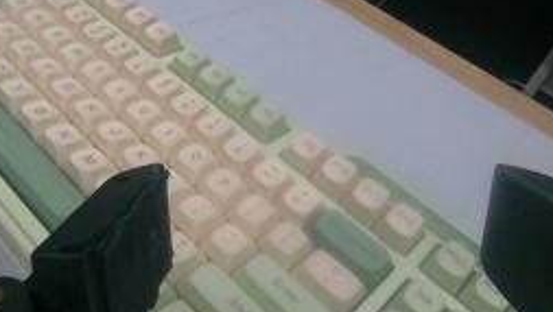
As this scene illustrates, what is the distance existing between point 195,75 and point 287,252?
0.117 metres

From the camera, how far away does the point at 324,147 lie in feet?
0.750

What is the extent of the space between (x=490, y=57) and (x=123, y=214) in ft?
5.557

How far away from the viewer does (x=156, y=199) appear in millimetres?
89

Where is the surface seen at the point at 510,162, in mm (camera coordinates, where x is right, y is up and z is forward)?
(166, -5, 333)

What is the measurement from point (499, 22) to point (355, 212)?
1.540 meters

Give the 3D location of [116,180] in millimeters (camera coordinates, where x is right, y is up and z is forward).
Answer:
(-30, -5, 90)

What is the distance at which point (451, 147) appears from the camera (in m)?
0.329

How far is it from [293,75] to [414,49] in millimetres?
152

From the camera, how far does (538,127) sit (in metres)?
0.387

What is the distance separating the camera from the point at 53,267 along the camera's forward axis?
66 mm

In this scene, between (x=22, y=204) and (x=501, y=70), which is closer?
(x=22, y=204)

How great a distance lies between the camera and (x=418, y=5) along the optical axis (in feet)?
5.580

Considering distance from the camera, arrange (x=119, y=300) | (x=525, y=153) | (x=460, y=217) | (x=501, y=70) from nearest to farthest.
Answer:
(x=119, y=300), (x=460, y=217), (x=525, y=153), (x=501, y=70)

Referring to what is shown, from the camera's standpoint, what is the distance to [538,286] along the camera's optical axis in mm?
81

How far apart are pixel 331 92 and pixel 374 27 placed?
0.149 metres

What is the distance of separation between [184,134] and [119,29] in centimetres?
9.8

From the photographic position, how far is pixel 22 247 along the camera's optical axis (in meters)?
0.175

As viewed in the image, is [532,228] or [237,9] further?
[237,9]

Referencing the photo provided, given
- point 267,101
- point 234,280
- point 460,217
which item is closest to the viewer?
point 234,280

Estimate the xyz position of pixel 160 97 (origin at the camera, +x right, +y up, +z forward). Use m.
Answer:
(-0.057, 0.029, 0.238)

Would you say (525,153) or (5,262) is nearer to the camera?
(5,262)

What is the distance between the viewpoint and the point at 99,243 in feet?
0.226
